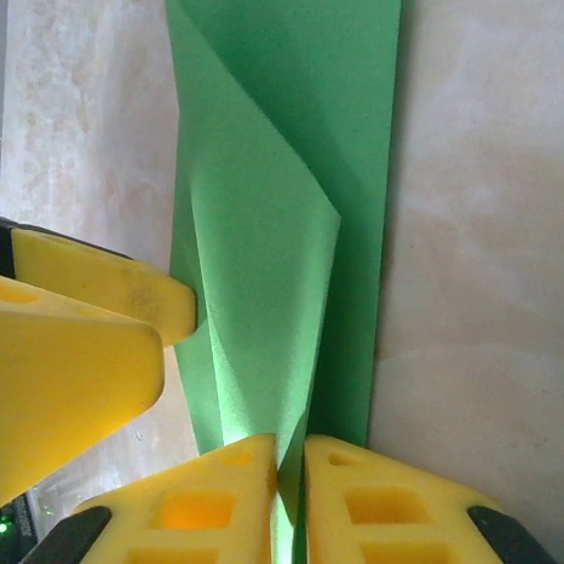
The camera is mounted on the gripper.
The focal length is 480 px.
You're looking through the wrist camera. How would you move to aim straight at the paper at (265, 262)? left by 0.2 inches; up by 1.2 inches
Looking down the gripper's axis, how far ahead of the tips is the paper at (265, 262)? 1.1 inches
